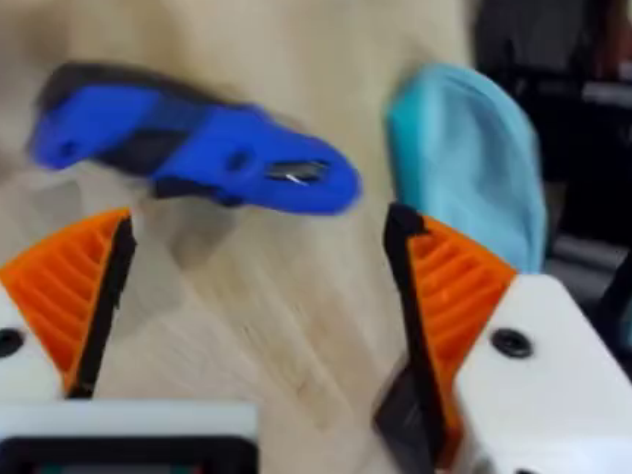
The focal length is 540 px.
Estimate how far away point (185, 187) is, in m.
0.258
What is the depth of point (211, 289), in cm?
32.4
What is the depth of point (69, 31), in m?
0.225
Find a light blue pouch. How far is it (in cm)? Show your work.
Position in the image: (464, 138)
Opposite edges: (392, 108), (543, 198)
Apparent size = √((543 − 392)² + (198 − 108)²) = 176 px
Physical size ≈ 12.8 cm
Depth = focal length × physical size ÷ apparent size = 540 × 12.8 ÷ 176 = 39.3 cm
